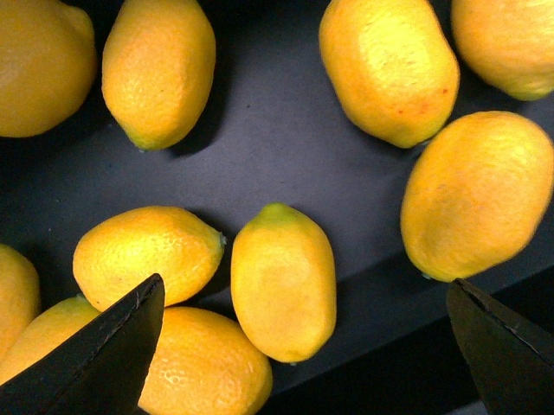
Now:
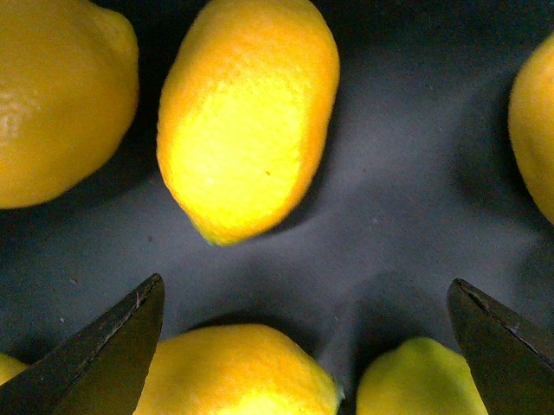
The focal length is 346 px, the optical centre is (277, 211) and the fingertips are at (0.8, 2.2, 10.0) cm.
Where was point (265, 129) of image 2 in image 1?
[157, 63]
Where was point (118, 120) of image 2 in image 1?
[81, 74]
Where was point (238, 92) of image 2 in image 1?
[140, 42]
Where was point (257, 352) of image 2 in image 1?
[166, 212]
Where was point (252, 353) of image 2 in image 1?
[163, 212]
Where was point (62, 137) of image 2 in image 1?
[44, 80]
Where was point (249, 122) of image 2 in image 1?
[148, 60]
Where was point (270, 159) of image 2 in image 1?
[162, 82]
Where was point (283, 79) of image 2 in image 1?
[166, 34]
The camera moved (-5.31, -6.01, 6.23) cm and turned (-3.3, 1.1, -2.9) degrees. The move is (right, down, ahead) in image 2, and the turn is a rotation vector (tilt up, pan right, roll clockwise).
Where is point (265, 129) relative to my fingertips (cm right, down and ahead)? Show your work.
In image 1: (157, 63)
Lens distortion: small
With the camera's turn undone = (157, 63) rotated by (3.3, -1.1, 2.9) degrees = (155, 31)
Parallax in x = 155 - 265 = -110 px
Pixels from centre = 155 - 277 = -122 px
Depth = (focal length * move right - pixels from centre * move ahead) / parallax = (346 * (-5.31) - (-122) * 6.23) / (-110) = (-1837.26 - (-760.06)) / (-110) = -1077.2 / (-110) = 9.8 cm
Right of the camera = (x - centre x) * depth / focal length = (265 - 277) * 9.8 / 346 = -0.3 cm
Down from the camera = (y - centre y) * depth / focal length = (129 - 211) * 9.8 / 346 = -2.3 cm
Offset = (right, down, depth) - fingertips = (-0.3, -2.3, 9.8) - (0.8, 2.2, 10.0) = (-1.1, -4.5, -0.2) cm
Would closing now pinch that exact spot? no
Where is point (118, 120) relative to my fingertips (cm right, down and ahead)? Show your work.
In image 1: (81, 74)
Lens distortion: small
With the camera's turn undone = (81, 74) rotated by (3.3, -1.1, 2.9) degrees = (75, 38)
Parallax in y = 38 - 120 = -82 px
Pixels from centre = 38 - 211 = -173 px
Depth = (focal length * move down - pixels from centre * move ahead) / parallax = (346 * (-6.01) - (-173) * 6.23) / (-82) = (-2079.46 - (-1077.79)) / (-82) = -1001.67 / (-82) = 12.2 cm
Right of the camera = (x - centre x) * depth / focal length = (118 - 277) * 12.2 / 346 = -5.6 cm
Down from the camera = (y - centre y) * depth / focal length = (120 - 211) * 12.2 / 346 = -3.2 cm
Offset = (right, down, depth) - fingertips = (-5.6, -3.2, 12.2) - (0.8, 2.2, 10.0) = (-6.4, -5.4, 2.2) cm
Would closing now pinch that exact spot? no
